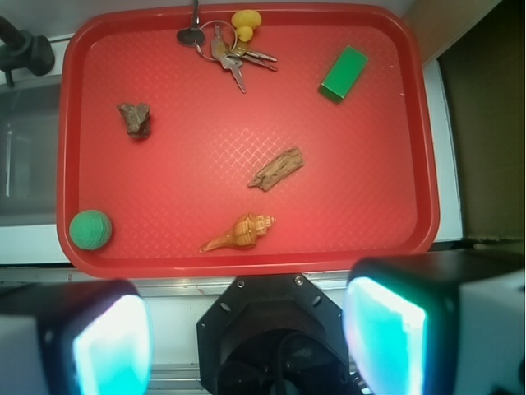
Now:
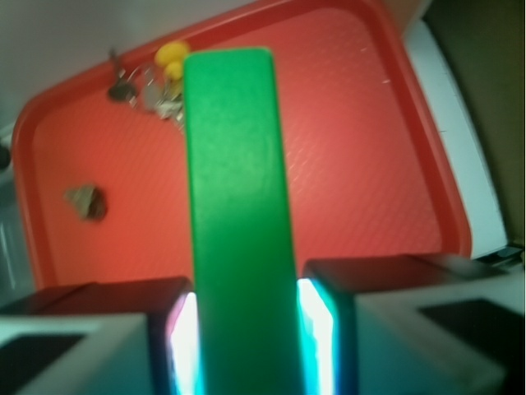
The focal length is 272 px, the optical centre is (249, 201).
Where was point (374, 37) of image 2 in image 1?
[401, 60]
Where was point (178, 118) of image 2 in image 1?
[239, 72]
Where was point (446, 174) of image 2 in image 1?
[431, 172]
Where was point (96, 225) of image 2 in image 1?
[137, 144]
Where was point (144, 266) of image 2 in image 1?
[175, 189]
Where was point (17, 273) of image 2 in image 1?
[31, 174]
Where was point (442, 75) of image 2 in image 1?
[441, 102]
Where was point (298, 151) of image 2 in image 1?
[327, 128]
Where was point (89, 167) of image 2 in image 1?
[143, 92]
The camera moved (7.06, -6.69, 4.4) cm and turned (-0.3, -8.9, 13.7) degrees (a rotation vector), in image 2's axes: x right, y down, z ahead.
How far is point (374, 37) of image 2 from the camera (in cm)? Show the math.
Match in image 1: (401, 60)
Lens distortion: too large to triangulate
Estimated depth ≈ 25.3 cm
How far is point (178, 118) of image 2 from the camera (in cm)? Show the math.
Match in image 1: (239, 72)
Lens distortion: small
With the camera's turn undone = (239, 72) rotated by (0.3, 8.9, -13.7) degrees = (250, 72)
Shift in x = 250 − 178 = 72 px
Pixels from centre = 250 − 249 = 1 px
Depth = (focal length × move right − pixels from centre × move ahead) ÷ shift = (272 × 7.06 − 1 × 4.4) ÷ 72 = (1920.32 − 4.4) ÷ 72 = 1915.92 ÷ 72 = 26.6 cm
